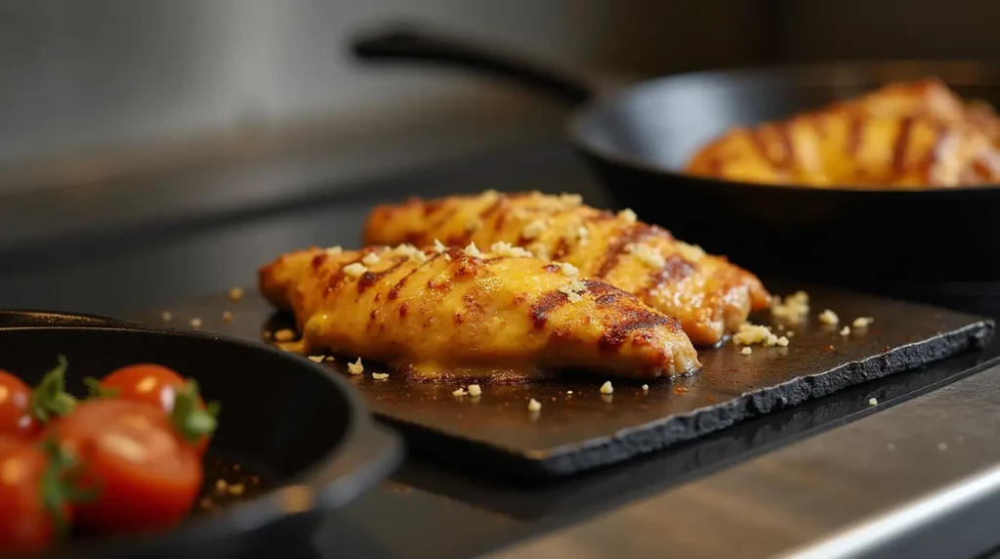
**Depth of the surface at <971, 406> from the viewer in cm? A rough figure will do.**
Close to 73 centimeters.

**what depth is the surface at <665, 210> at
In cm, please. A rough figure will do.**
94 centimeters or so.

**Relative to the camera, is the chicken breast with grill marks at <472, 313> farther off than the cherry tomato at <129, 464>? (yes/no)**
yes

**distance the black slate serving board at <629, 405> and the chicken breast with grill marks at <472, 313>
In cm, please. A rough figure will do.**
About 7 centimeters.

